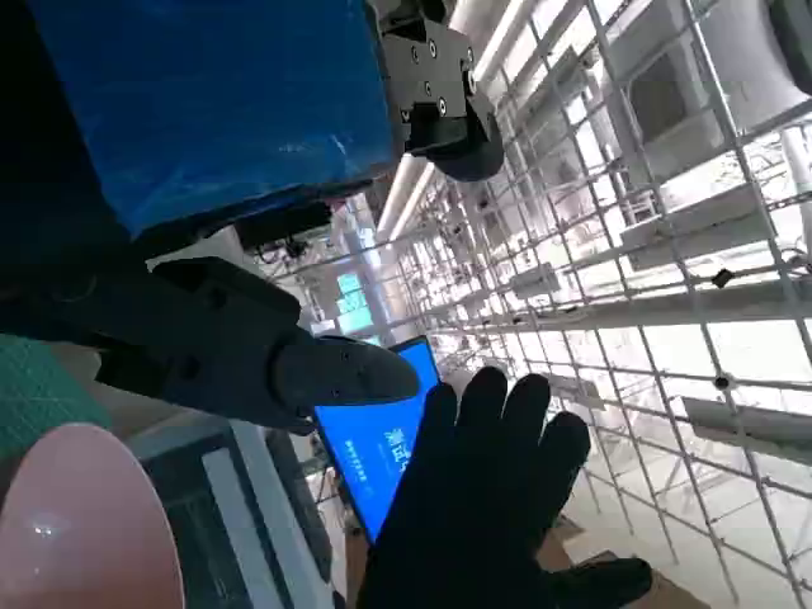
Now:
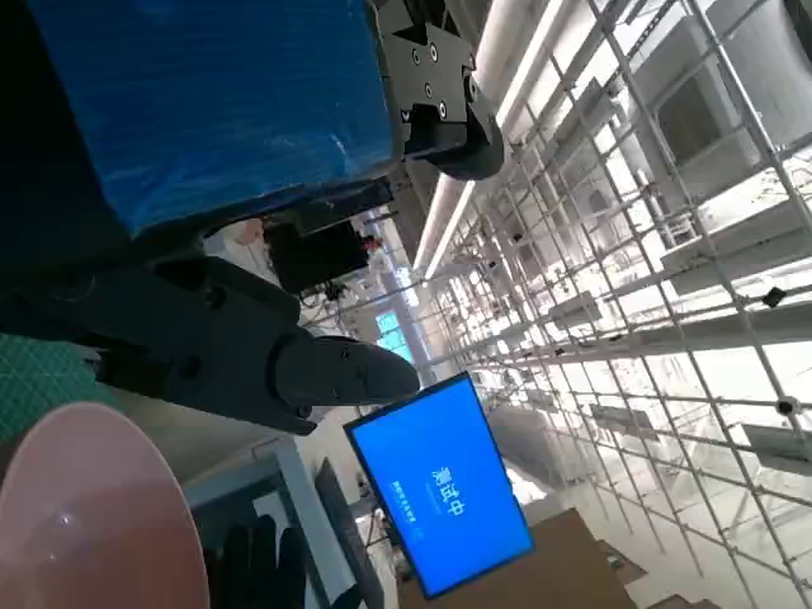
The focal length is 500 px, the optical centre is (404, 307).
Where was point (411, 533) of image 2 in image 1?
[362, 492]
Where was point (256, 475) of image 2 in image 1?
[207, 432]
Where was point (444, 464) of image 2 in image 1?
[398, 426]
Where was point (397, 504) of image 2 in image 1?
[349, 463]
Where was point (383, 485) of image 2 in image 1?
[336, 445]
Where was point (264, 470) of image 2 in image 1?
[215, 428]
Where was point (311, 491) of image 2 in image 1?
[263, 450]
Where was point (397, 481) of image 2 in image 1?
[350, 440]
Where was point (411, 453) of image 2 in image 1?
[366, 414]
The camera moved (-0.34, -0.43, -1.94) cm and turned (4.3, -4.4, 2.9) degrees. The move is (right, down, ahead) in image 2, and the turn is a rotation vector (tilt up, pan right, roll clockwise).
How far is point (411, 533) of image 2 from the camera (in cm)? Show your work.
In image 1: (362, 492)
Lens distortion: small
Corrected for the turn = (362, 492) rotated by (-4.3, 4.4, -2.9) degrees = (410, 536)
Shift in y = 536 - 533 = 3 px, too small to triangulate
Estimated depth: about 118.2 cm
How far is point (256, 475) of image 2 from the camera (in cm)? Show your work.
In image 1: (207, 432)
Lens distortion: small
Corrected for the turn = (207, 432) rotated by (-4.3, 4.4, -2.9) degrees = (254, 478)
Shift in y = 478 - 475 = 3 px, too small to triangulate
Estimated depth: about 105.4 cm
